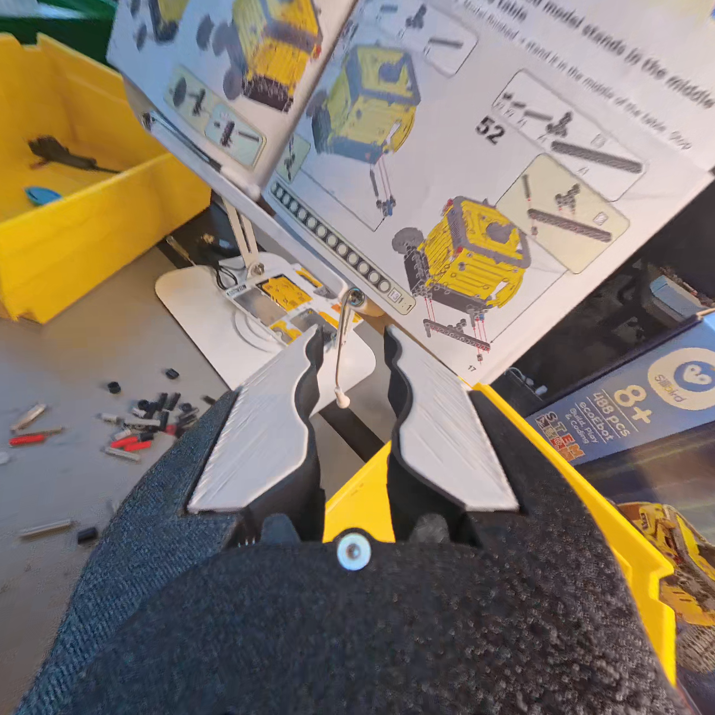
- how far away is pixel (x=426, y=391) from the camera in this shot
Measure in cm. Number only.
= 9.4
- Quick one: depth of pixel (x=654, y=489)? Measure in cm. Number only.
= 24.4
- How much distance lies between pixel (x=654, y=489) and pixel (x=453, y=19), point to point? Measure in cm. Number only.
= 34.6
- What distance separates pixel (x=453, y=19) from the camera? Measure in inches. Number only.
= 5.6
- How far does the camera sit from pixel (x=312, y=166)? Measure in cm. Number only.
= 17.1
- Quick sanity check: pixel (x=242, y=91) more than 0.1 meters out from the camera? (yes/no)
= yes
